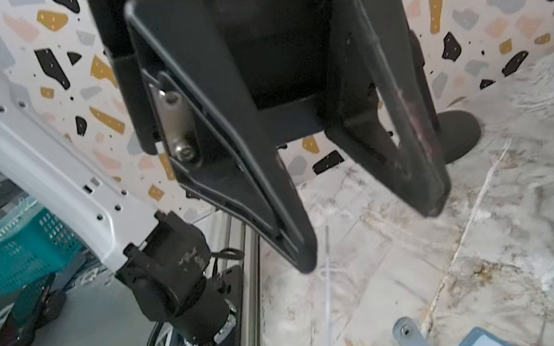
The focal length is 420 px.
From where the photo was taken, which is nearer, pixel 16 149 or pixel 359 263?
pixel 16 149

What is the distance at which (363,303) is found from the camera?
419 millimetres

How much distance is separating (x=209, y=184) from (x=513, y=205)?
389mm

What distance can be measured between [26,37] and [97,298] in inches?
15.29

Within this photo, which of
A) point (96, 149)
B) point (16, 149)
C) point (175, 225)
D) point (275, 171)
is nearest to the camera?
point (275, 171)

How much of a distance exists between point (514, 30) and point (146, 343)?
0.716 metres

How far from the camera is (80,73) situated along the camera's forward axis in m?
0.706

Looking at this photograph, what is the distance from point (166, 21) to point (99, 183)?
0.334 metres

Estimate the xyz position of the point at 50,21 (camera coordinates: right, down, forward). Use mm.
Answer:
(-319, -196, 679)

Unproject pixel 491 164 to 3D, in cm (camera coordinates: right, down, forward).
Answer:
(26.5, -0.9, 49.1)

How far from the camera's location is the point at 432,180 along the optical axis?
0.114 m

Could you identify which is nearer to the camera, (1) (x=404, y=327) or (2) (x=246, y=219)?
(2) (x=246, y=219)

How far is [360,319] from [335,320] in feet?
0.100

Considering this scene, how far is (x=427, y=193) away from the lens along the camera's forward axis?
116 mm

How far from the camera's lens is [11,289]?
890mm

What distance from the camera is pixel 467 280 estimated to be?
37.3cm

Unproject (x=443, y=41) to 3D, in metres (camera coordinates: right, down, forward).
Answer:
(0.271, -0.194, 0.680)

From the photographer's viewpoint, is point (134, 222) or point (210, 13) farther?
point (134, 222)

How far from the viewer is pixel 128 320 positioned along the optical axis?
62.6cm

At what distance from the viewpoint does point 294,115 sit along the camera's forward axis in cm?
17.4

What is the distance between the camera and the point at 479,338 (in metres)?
0.314

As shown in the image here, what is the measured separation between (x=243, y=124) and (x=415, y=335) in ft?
0.932

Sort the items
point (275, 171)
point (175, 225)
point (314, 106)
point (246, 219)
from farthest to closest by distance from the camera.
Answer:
point (175, 225) > point (314, 106) > point (246, 219) > point (275, 171)
